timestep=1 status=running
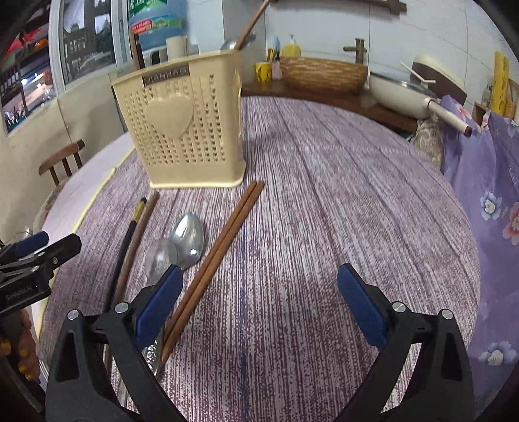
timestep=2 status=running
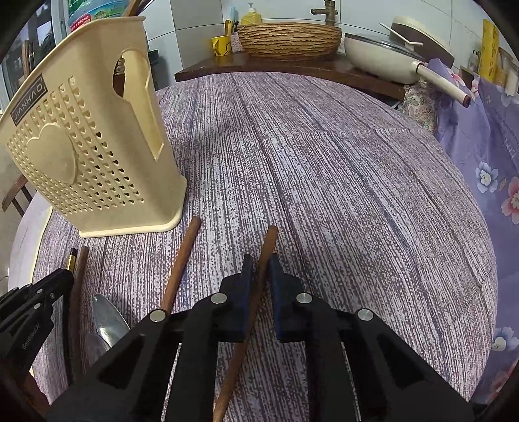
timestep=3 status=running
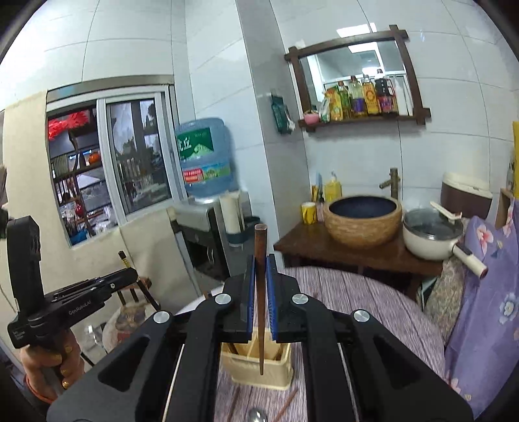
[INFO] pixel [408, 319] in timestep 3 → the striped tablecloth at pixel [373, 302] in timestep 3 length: 13.3 cm
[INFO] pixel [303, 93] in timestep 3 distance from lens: 102.9 cm
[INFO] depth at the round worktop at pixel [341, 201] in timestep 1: 21.4 cm
